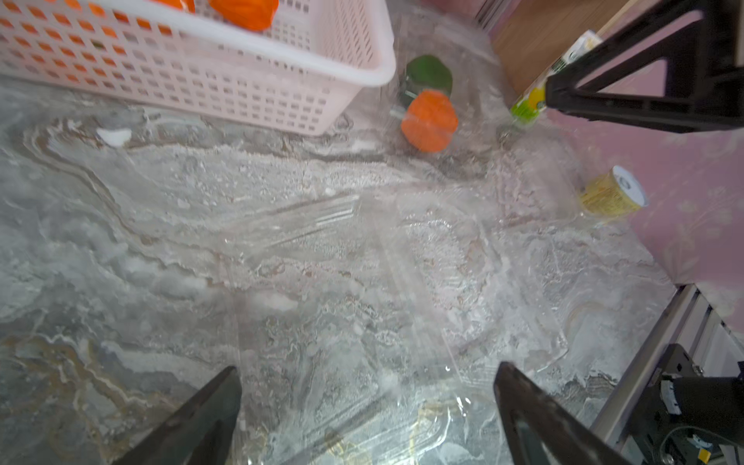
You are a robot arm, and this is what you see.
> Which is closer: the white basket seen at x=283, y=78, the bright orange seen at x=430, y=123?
the white basket
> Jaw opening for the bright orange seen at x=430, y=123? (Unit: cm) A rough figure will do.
~6 cm
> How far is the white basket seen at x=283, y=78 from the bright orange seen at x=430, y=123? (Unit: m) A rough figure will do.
~0.17 m
